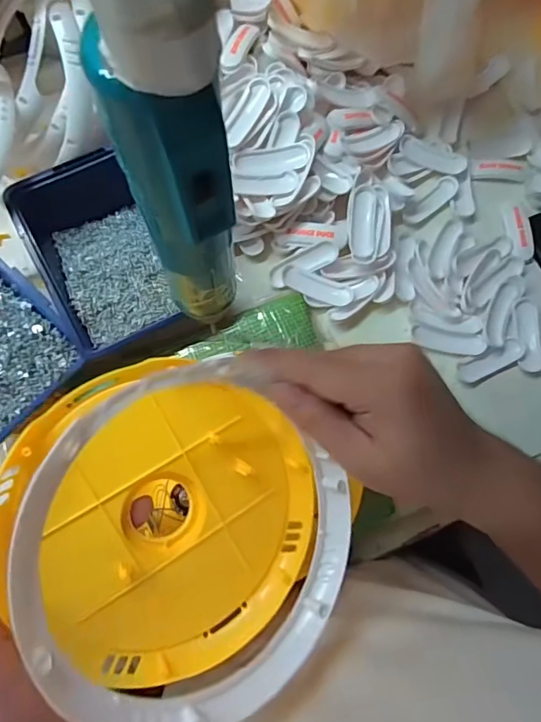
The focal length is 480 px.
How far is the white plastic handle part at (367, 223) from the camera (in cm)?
46.4
